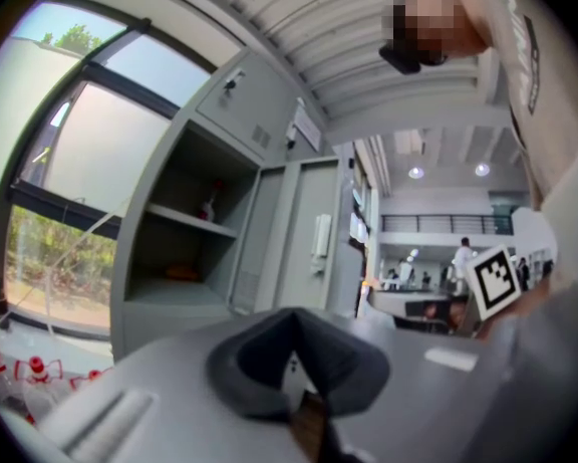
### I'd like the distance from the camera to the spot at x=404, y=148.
4.068 m

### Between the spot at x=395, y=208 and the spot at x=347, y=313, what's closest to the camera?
the spot at x=347, y=313

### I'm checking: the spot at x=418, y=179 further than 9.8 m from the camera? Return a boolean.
false

